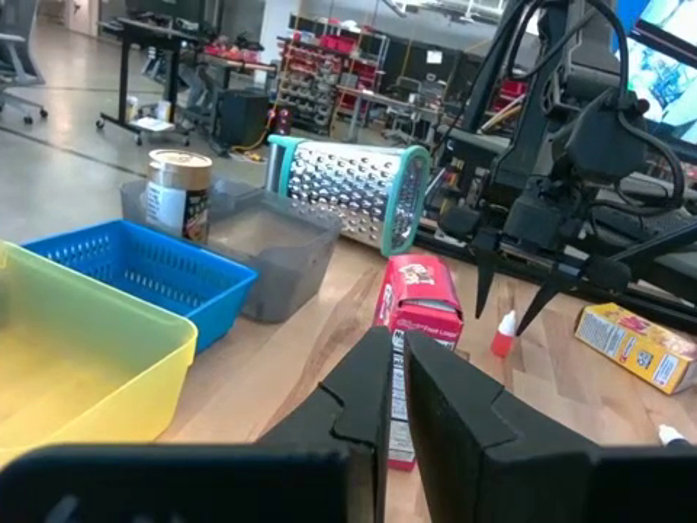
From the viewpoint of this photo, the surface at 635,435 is 0.444 m away.
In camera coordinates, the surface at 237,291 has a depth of 0.398 m.
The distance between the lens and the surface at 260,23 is 3.964 m.
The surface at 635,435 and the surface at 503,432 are 0.484 m apart.
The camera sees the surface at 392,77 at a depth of 3.775 m.
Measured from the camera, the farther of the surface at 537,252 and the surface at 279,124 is the surface at 279,124.
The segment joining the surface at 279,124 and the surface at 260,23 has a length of 0.858 m.
